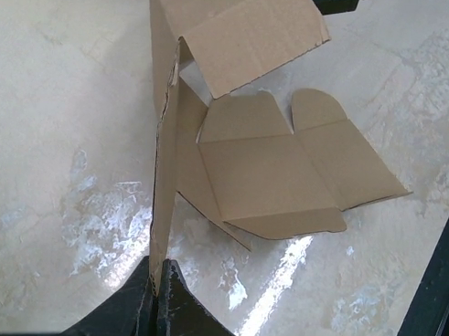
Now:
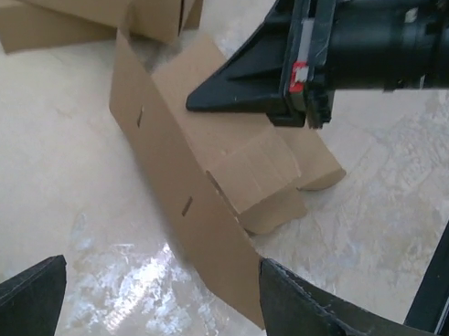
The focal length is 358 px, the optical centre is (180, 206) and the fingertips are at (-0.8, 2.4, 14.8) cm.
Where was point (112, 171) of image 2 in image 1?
[112, 102]
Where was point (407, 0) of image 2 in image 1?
out of view
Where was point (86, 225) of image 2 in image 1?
[87, 162]
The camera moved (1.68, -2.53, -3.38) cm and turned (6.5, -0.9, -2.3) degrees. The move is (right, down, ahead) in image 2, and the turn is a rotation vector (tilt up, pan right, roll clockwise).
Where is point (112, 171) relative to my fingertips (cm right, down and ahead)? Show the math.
Same point in image 1: (112, 102)
Lens distortion: small
With the camera's turn undone = (112, 102) rotated by (-6.5, 0.9, 2.3) degrees = (123, 143)
Shift in y = 143 - 171 = -28 px
Pixels from centre = 143 - 206 = -63 px
Depth = (focal length · move down - pixels from centre · move ahead) / shift = (358 · (-2.53) - (-63) · (-3.38)) / (-28) = (-905.74 - 212.94) / (-28) = -1118.68 / (-28) = 40.0 cm
Right of the camera = (x - centre x) · depth / focal length = (112 - 180) · 40.0 / 358 = -7.6 cm
Down from the camera = (y - centre y) · depth / focal length = (171 - 206) · 40.0 / 358 = -3.9 cm
From the fingertips = (right, down, depth) - fingertips = (-7.6, -3.9, 40.0) - (-0.8, 2.4, 14.8) = (-6.8, -6.3, 25.2) cm
Between the fingers? no
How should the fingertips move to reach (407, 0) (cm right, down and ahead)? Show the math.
Same point in image 1: out of view, so can't triangulate
Estimated depth ≈ 20.2 cm
Right of the camera ≈ 13.0 cm
Down from the camera ≈ -11.8 cm
From the fingertips = (right, down, depth) - fingertips = (13.0, -11.8, 20.2) - (-0.8, 2.4, 14.8) = (13.8, -14.2, 5.4) cm
Between the fingers? no
